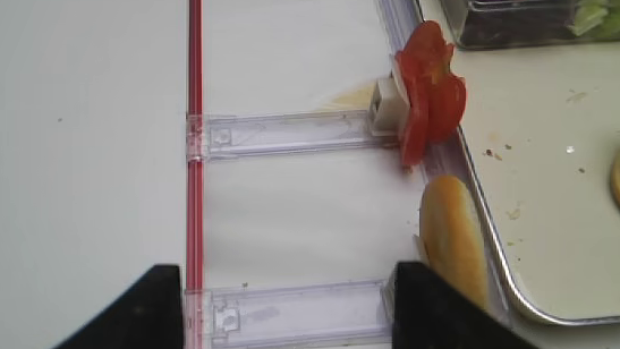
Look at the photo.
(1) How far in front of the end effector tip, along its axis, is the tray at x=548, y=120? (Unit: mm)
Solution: 293
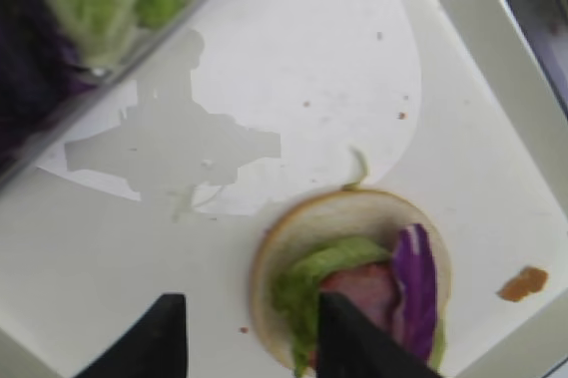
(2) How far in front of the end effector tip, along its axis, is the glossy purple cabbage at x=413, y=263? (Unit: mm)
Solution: 72
